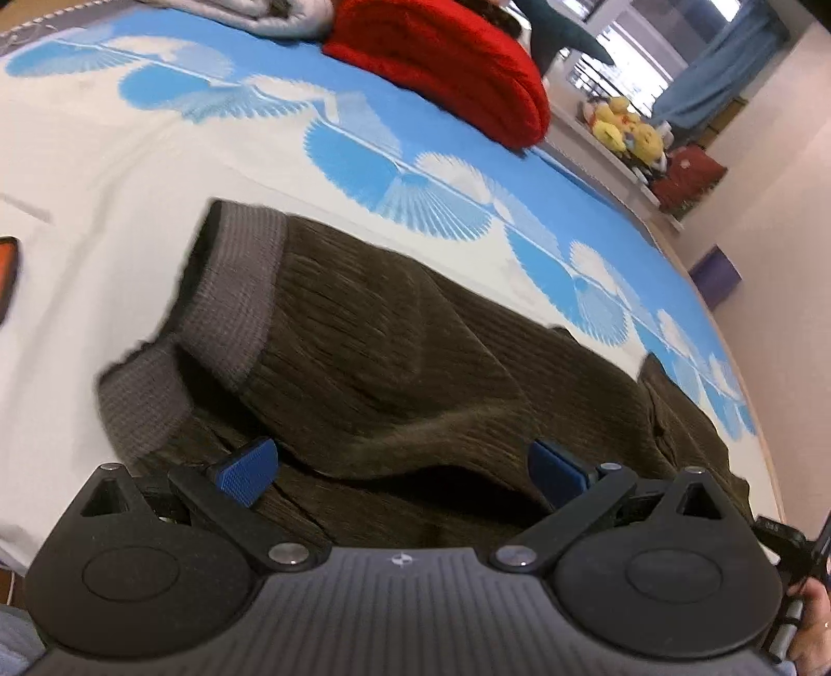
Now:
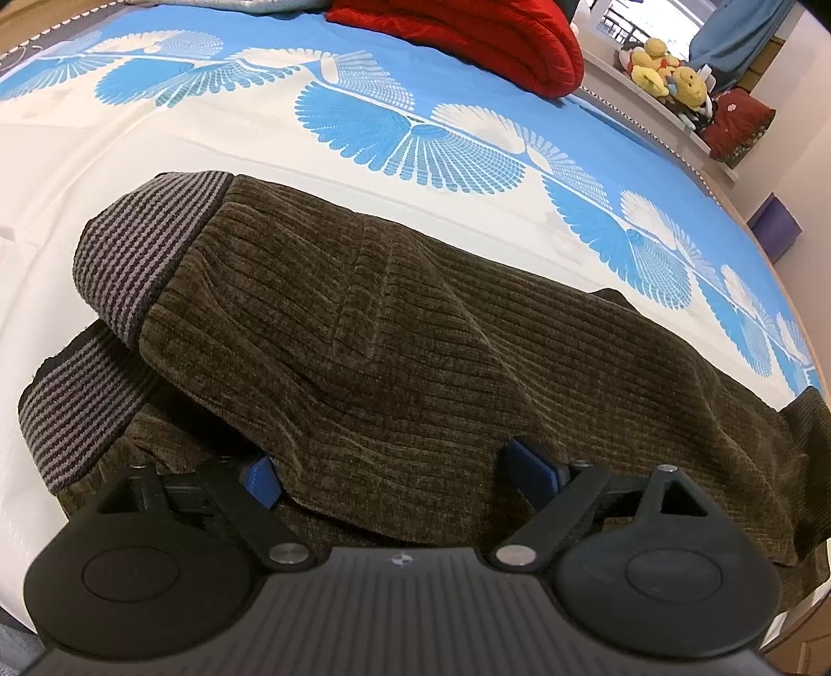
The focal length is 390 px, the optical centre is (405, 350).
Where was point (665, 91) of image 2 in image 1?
[623, 146]
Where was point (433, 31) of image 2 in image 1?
[419, 77]
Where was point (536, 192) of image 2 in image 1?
[499, 240]
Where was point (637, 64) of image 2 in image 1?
[599, 118]
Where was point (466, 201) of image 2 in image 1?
[444, 246]
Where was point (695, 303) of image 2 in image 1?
[630, 342]
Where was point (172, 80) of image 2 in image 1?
[193, 96]
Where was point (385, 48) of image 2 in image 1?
[376, 90]
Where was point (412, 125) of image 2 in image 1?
[399, 171]
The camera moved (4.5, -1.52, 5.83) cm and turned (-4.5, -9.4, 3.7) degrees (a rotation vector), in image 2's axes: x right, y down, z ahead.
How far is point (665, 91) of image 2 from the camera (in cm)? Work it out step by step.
Same point in image 1: (623, 146)
Lens distortion: too large to triangulate
Estimated depth ≈ 95.1 cm
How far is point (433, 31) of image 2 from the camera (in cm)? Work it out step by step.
Same point in image 1: (419, 77)
Lens distortion: too large to triangulate
Estimated depth ≈ 60.5 cm
